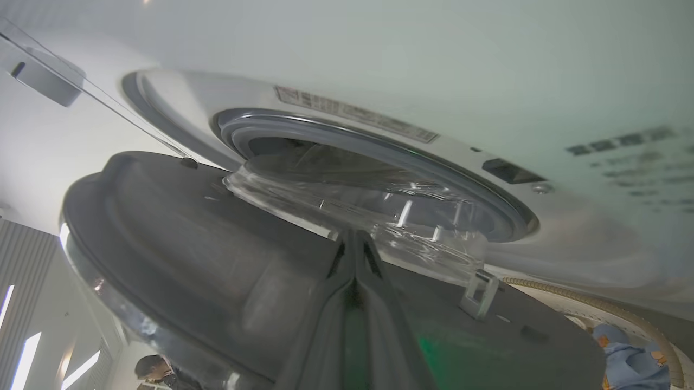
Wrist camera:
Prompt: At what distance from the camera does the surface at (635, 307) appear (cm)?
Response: 29.1 cm

